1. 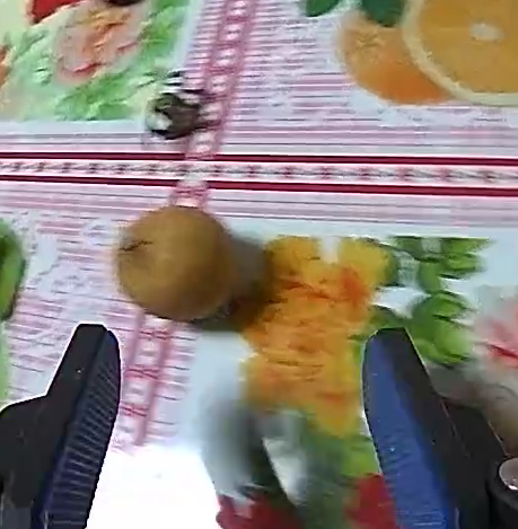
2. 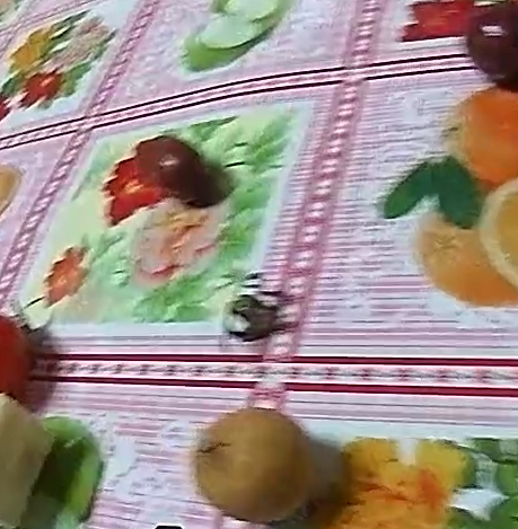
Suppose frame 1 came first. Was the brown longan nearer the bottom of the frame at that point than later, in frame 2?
no
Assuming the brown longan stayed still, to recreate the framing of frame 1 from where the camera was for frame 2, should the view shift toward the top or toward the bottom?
toward the bottom
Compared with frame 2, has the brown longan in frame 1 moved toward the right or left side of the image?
left
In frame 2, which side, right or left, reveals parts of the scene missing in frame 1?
left
